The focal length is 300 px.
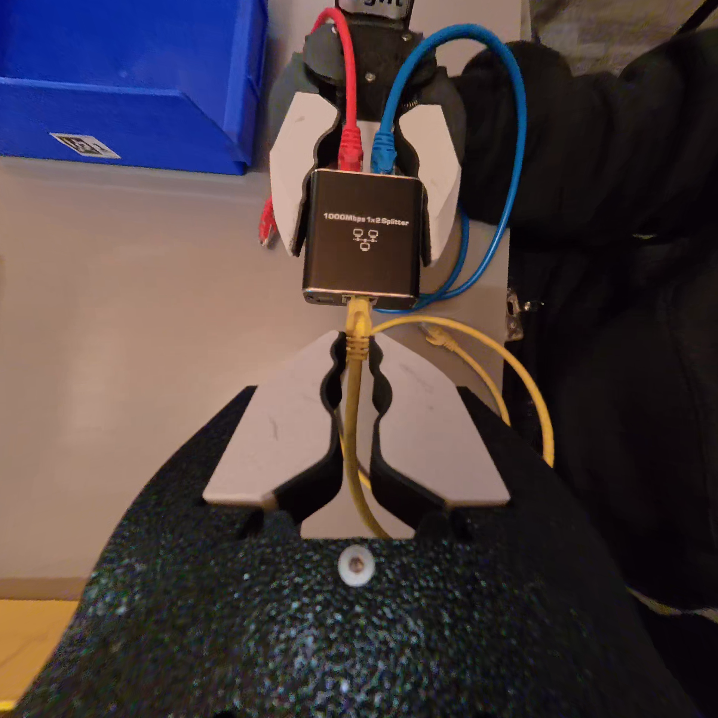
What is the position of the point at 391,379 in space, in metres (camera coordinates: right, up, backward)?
(0.010, -0.007, -0.096)

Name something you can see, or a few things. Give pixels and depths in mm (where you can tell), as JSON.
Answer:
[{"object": "blue bin", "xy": [116, 85]}, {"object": "grey table", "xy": [116, 310], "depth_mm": 298}, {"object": "black switch", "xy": [363, 233], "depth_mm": 134}, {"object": "yellow cord", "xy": [439, 336]}]

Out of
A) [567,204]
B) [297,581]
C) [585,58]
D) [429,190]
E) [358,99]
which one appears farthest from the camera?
[585,58]

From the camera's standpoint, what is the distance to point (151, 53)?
0.994 ft

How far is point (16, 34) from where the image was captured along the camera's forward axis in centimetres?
30.6

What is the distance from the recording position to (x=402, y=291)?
0.429ft

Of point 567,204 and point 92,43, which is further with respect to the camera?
point 92,43

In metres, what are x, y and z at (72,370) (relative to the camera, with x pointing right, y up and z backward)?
(-0.283, -0.011, -0.297)

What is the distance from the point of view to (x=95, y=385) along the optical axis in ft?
0.972

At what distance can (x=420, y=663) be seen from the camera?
4.0 centimetres

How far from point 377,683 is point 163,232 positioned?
36.7 cm

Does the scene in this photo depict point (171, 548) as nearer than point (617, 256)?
Yes

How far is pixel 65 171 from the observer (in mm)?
303

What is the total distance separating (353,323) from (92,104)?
0.260m

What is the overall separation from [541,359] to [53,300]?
1.628 ft

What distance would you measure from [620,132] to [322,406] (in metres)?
0.322

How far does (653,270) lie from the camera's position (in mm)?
244

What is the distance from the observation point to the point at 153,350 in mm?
296
